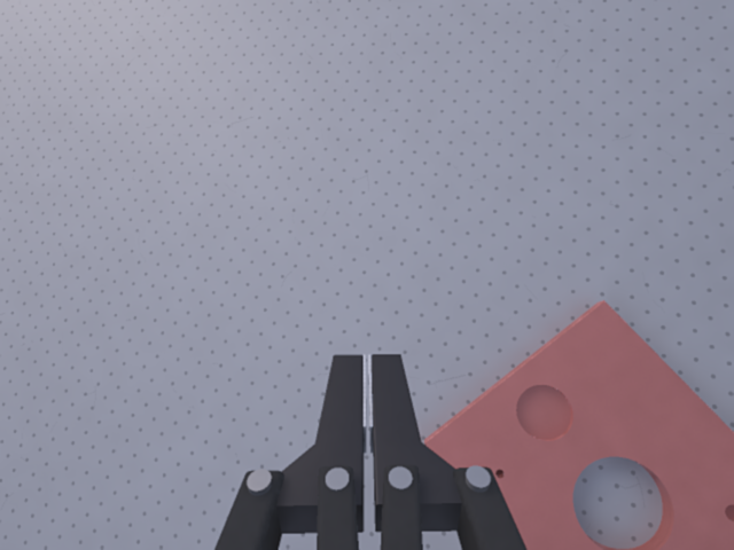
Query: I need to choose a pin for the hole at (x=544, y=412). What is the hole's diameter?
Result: around 2.9 centimetres
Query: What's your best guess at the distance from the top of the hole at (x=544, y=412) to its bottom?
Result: around 0.3 centimetres
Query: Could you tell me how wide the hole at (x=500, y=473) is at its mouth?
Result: around 0.4 centimetres
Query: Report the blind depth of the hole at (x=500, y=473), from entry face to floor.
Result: around 0.6 centimetres
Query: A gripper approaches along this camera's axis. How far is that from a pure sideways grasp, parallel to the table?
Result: around 75°
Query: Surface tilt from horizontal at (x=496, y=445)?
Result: around 0°
